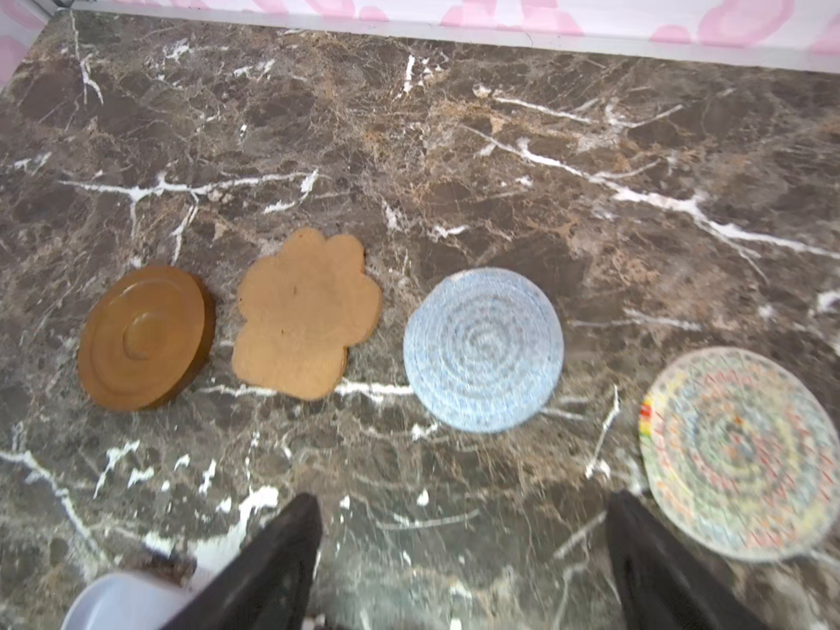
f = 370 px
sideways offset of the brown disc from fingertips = 10 inches left
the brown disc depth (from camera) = 11 inches
